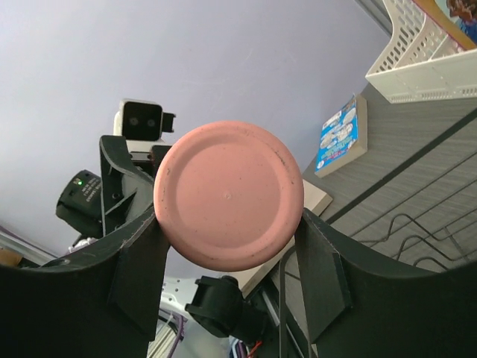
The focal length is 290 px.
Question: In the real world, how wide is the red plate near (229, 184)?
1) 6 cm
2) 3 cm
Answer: 1

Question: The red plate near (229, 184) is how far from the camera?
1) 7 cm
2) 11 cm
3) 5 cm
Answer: 2

